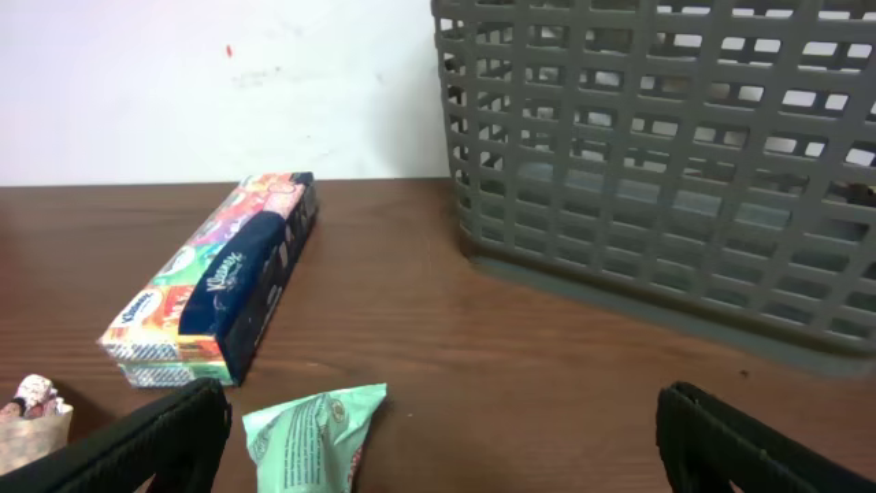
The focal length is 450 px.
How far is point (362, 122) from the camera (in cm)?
58.8
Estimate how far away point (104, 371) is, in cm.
32.0
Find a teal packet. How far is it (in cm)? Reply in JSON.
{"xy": [305, 433], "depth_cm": 21.8}
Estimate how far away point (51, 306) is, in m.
0.384
